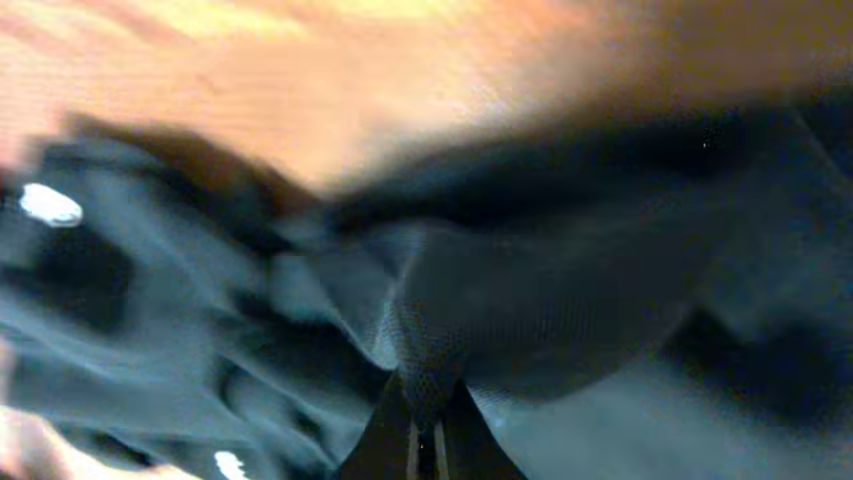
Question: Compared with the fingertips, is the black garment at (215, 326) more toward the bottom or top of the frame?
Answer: top

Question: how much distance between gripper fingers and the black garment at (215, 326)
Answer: roughly 4.2 inches

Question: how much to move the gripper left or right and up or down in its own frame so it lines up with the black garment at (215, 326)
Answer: 3.2 inches to the left; 1.1 inches down

